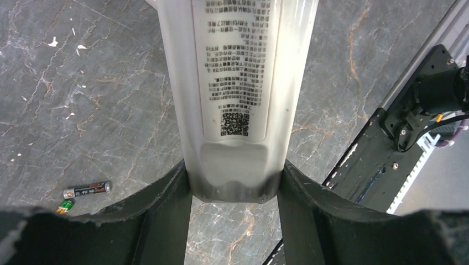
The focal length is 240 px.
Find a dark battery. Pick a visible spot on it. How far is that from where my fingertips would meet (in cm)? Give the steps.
Where the fingertips would meet: at (235, 163), depth ≈ 14.9 cm
Dark battery: at (97, 187), depth ≈ 24.5 cm
Ahead = object depth − fingertip depth = 24.5 − 14.9 = 9.6 cm
Right of the fingertips ≈ -14.4 cm
Down from the fingertips ≈ 3.8 cm
Total distance = √(ahead² + right² + down²) = √(9.6² + (-14.4)² + 3.8²) = 17.7 cm
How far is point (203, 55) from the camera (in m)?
0.077
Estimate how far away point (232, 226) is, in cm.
29.7
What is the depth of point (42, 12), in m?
0.242
